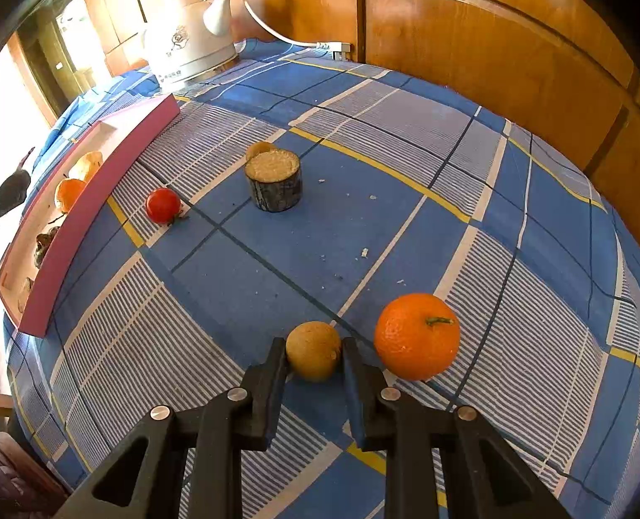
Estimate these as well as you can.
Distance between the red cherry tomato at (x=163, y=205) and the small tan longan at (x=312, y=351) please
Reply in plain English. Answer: It's about 13.4 cm.
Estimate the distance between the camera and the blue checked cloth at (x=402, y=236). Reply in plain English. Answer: 14.7 cm or so.
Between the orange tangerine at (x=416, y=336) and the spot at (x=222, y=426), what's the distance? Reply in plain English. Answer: roughly 7.5 cm
